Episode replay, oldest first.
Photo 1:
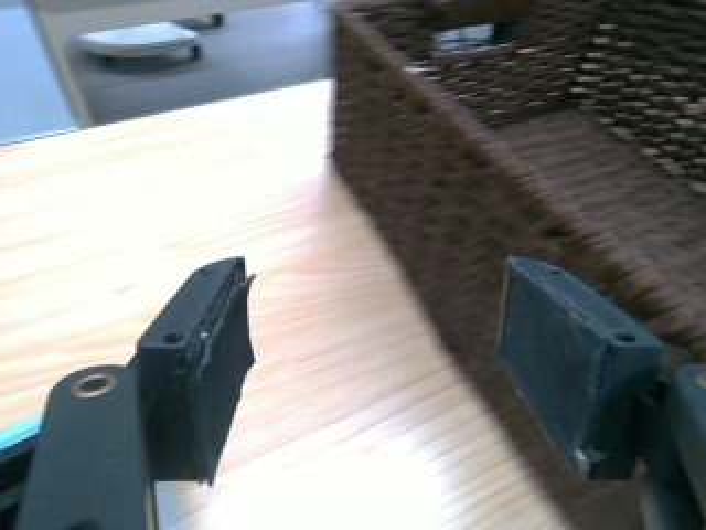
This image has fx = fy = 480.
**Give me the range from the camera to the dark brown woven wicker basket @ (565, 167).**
38.2 cm.

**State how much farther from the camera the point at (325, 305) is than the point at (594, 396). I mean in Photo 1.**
21.7 cm.

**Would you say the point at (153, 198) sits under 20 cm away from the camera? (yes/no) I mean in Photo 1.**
No.

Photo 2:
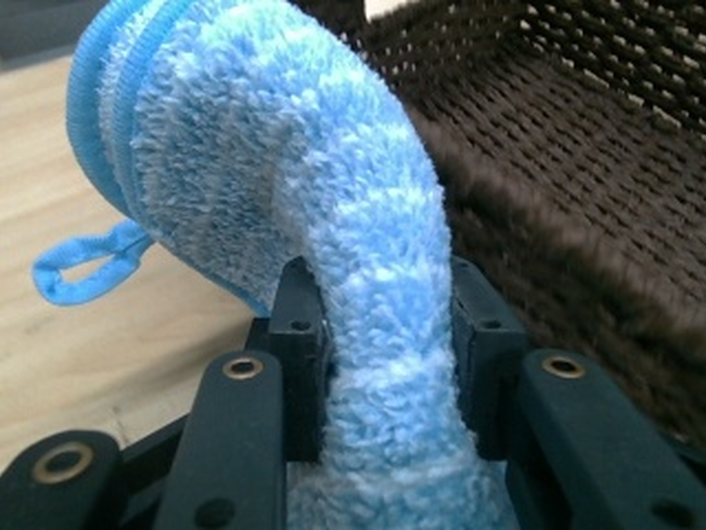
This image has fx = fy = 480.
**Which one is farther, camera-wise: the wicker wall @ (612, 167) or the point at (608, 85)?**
The point at (608, 85).

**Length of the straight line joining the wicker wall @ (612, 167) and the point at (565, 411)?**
25.9 cm.

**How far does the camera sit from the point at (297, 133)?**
8.4 cm.

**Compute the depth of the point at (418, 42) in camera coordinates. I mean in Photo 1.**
34.3 cm.

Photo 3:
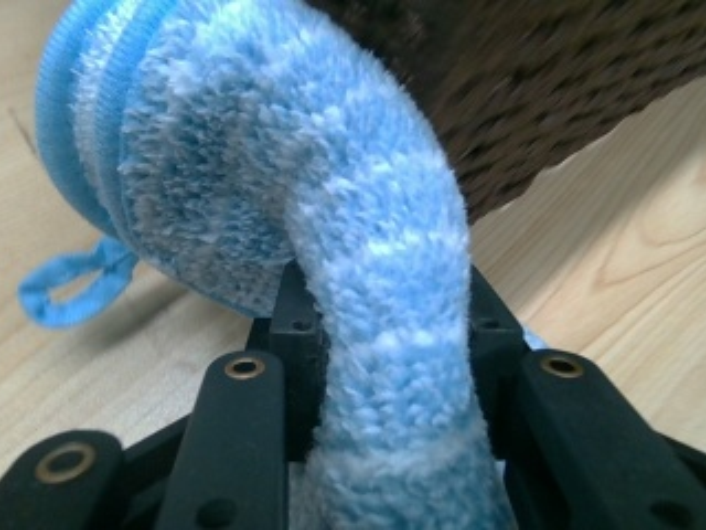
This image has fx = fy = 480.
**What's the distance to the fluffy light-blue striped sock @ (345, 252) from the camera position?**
7.5 cm.

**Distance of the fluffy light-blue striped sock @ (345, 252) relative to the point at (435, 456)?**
3.2 cm.

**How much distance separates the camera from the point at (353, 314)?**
7.4 cm.

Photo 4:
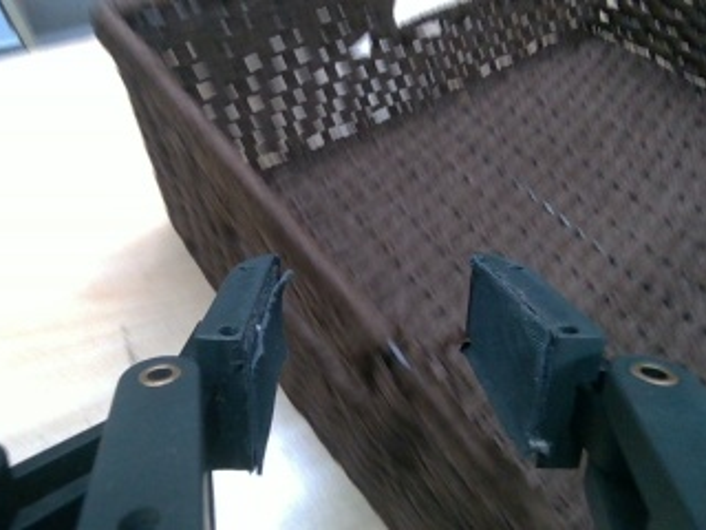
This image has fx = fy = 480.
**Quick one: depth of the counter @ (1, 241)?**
25.3 cm.

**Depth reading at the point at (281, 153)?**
28.6 cm.

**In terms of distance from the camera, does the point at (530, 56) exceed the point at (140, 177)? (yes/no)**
Yes.

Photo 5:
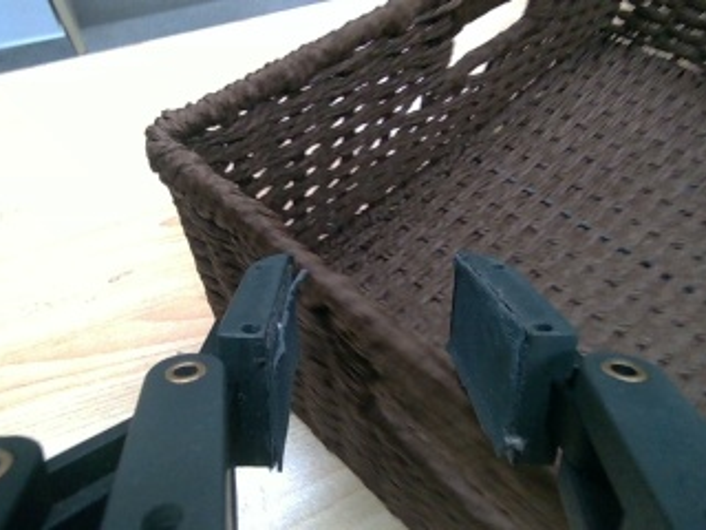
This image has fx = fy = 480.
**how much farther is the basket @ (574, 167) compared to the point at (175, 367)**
22.5 cm.

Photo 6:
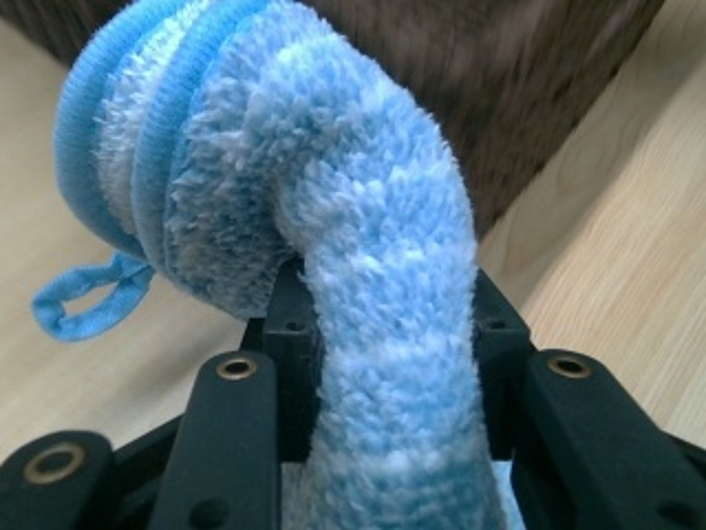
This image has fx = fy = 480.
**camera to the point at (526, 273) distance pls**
20.8 cm.

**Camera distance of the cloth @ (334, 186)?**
7.7 cm.

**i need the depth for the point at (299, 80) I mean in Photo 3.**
7.2 cm.

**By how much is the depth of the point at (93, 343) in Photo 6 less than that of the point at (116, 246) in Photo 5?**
7.9 cm.

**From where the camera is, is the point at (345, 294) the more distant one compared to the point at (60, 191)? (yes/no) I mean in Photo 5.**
No.

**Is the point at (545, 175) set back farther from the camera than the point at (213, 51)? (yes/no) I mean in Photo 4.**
Yes.

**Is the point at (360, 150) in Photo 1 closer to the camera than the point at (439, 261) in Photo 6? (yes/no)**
No.

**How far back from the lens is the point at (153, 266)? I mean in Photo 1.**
30.4 cm.

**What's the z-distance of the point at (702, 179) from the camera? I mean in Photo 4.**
31.0 cm.

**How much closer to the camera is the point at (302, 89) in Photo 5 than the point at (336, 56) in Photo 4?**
7.7 cm.

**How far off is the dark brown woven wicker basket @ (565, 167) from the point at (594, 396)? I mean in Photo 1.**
34.9 cm.

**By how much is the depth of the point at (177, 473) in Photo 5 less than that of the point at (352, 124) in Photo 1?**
28.1 cm.

